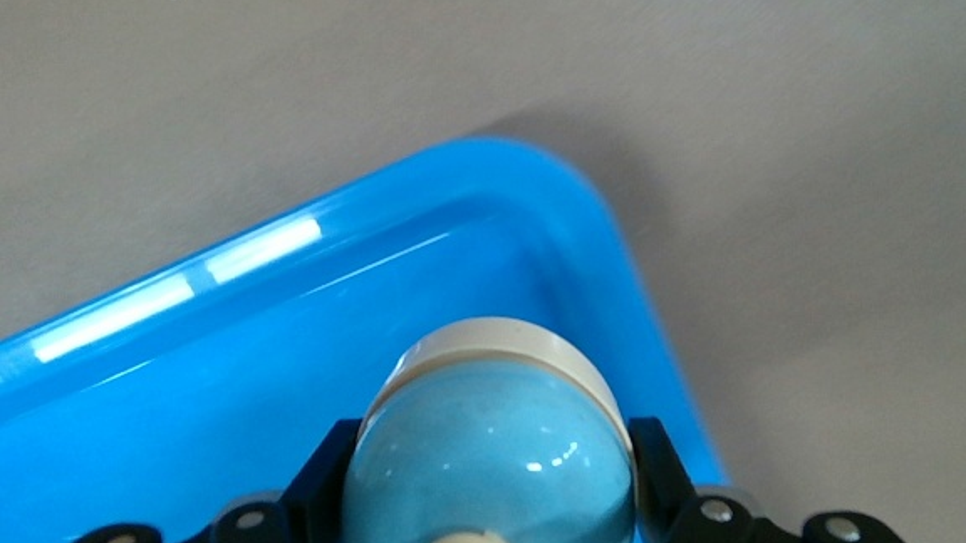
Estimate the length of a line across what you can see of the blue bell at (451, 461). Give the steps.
Physical size ≈ 5.7 cm
Edges: (351, 461), (634, 461)
Apparent size = 634 − 351 = 283 px
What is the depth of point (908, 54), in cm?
18.2
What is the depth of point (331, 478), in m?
0.131
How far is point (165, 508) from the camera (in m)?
0.214
